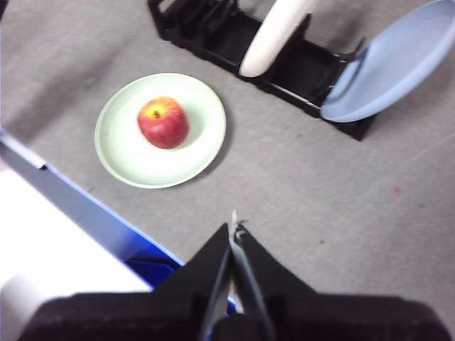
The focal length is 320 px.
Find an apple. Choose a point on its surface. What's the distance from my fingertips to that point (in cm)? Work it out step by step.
Where the fingertips would meet: at (232, 231), depth ≈ 13.4 cm
Apple: at (161, 118), depth ≈ 44.9 cm
Forward = object depth - fingertip depth = 44.9 - 13.4 = 31.5 cm
Right of the fingertips ≈ -10.0 cm
Down from the fingertips ≈ -9.7 cm
Distance = sqrt(forward^2 + right^2 + down^2) = sqrt(31.5^2 + (-10.0)^2 + (-9.7)^2) = 34.4 cm
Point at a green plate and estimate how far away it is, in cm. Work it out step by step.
Location: (141, 165)
Opposite edges: (96, 152), (223, 109)
Size in the image = sqrt((223 - 96)^2 + (152 - 109)^2) = 134 px
Physical size ≈ 20.2 cm
Depth = focal length * physical size / size in the image = 320 * 20.2 / 134 = 48.2 cm
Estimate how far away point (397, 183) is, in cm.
46.3
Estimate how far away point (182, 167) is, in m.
0.485
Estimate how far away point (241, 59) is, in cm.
55.2
